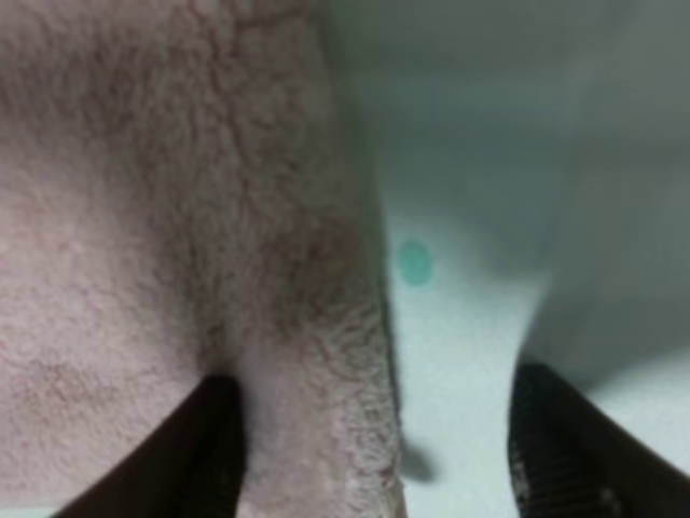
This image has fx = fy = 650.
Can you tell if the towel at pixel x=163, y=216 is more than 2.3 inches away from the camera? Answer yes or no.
Yes.

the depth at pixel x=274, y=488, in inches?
5.5

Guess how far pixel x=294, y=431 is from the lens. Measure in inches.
5.1

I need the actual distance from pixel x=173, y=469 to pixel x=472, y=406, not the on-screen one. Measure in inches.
2.5

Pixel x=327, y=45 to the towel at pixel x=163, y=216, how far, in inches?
1.5

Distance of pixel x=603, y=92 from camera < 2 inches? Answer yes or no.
No.

